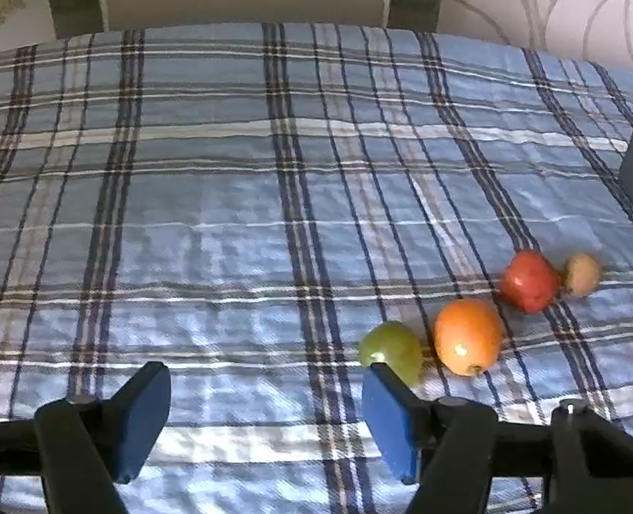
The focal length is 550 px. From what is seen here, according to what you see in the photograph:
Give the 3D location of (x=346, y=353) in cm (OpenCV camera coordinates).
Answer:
(1.4, 4.3, 24.5)

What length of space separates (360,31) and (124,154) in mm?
213

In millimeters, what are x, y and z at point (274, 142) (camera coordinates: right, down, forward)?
(-26, -74, 350)

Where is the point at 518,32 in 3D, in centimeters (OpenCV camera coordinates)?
(24.8, -26.8, 59.8)

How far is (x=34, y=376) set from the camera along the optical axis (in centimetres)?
22.0

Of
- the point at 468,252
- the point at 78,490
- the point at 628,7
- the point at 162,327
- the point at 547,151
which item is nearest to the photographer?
the point at 78,490

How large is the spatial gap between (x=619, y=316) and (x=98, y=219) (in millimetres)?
294

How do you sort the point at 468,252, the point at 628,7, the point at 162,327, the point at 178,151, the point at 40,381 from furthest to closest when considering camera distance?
the point at 628,7
the point at 178,151
the point at 468,252
the point at 162,327
the point at 40,381

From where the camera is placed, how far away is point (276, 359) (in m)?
0.24

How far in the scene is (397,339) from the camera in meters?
0.23

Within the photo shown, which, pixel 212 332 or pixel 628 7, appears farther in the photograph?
pixel 628 7

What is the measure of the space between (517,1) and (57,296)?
57.9cm

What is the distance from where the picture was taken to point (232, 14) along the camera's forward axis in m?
0.50

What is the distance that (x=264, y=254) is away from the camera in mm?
283

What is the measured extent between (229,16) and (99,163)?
0.26 metres

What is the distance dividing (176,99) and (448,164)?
19.3 centimetres

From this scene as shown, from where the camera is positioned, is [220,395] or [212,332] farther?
[212,332]

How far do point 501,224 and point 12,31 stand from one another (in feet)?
1.57

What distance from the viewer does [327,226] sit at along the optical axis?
11.84 inches

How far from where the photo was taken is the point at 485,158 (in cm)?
36.0

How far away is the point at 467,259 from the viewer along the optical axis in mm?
292

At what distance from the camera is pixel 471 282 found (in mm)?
280

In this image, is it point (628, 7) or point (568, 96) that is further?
point (628, 7)
